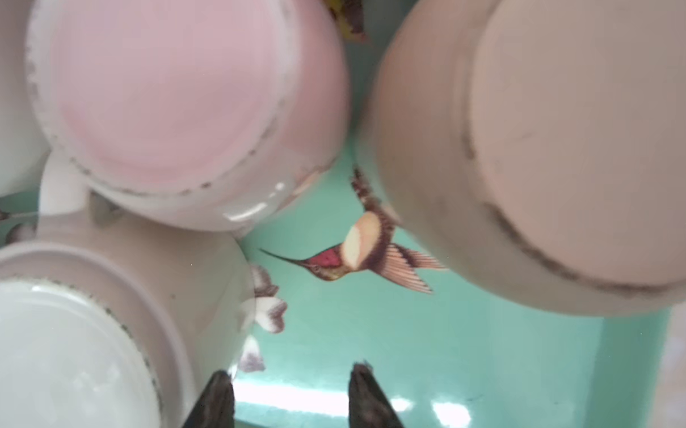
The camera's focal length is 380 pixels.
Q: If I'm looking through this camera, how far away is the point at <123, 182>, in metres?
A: 0.07 metres
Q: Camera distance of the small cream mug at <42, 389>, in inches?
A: 4 inches
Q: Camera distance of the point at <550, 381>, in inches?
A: 7 inches
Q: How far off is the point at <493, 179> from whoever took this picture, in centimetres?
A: 8 centimetres
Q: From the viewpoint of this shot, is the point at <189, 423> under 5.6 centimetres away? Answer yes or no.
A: no
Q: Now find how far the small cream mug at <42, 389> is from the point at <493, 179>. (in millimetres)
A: 116 millimetres
